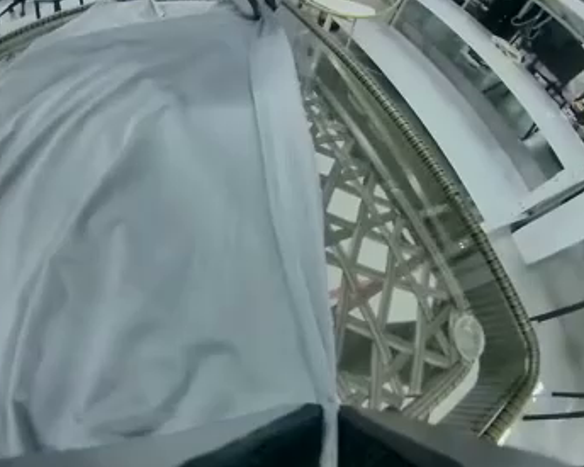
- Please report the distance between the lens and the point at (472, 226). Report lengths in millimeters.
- Close to 185 mm.
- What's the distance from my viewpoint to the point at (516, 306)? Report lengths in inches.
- Depth: 6.0 in.
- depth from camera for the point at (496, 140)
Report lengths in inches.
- Depth: 53.0 in.
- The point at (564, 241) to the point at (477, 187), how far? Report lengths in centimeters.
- Somewhere around 58.9 cm.
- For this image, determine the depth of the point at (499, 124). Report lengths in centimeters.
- I'd estimate 138.2 cm.
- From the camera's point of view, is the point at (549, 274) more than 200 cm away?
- Nope.
